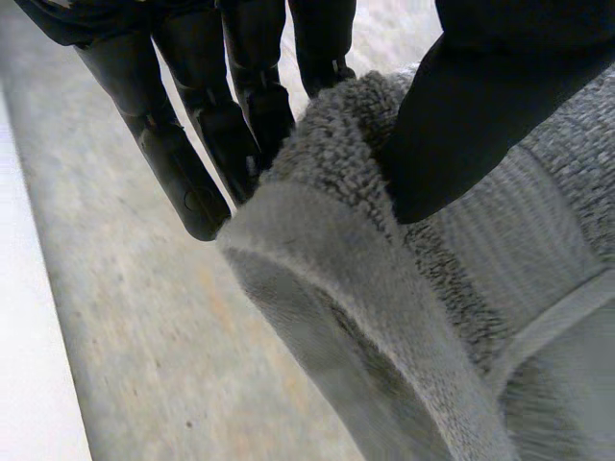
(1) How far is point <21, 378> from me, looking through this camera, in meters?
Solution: 0.512 m
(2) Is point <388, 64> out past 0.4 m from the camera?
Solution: yes
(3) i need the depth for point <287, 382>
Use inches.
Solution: 19.6 in
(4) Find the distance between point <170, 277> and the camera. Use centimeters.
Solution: 57.4 cm
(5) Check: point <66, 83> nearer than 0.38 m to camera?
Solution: no
